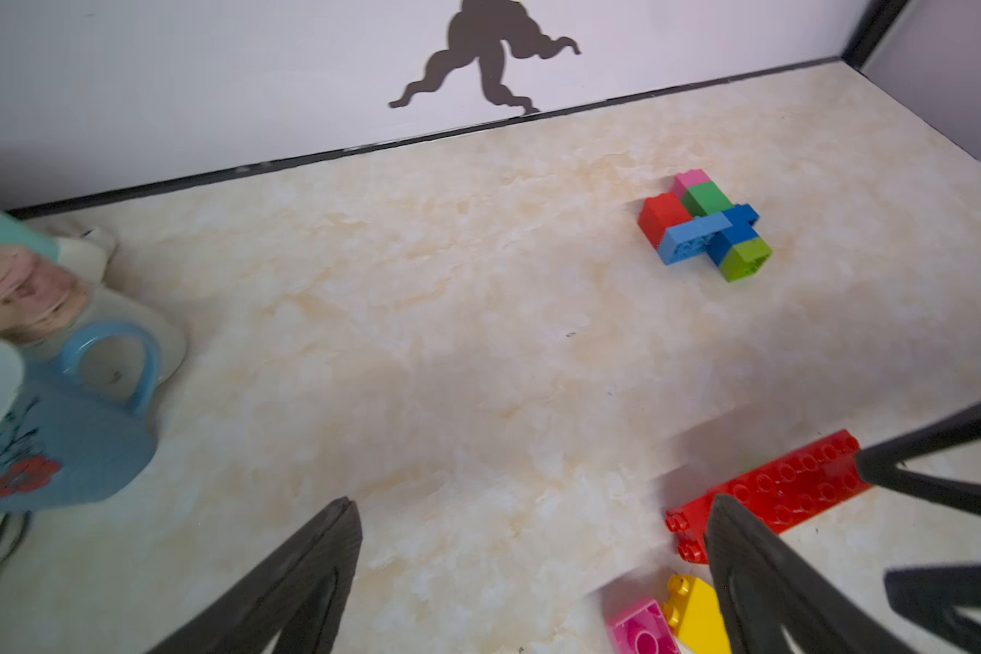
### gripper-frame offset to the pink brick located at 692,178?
right 0.174 m; up 0.032 m; forward 0.342 m

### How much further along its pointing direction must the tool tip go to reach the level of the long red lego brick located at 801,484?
0.089 m

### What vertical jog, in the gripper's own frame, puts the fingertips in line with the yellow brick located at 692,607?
down 0.148 m

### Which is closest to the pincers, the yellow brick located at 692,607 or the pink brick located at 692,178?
the yellow brick

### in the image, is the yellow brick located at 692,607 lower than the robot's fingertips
yes

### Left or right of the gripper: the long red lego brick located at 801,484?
right

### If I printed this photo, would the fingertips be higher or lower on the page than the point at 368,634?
higher

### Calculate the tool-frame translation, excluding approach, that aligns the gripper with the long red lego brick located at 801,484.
right 0.164 m; down 0.096 m

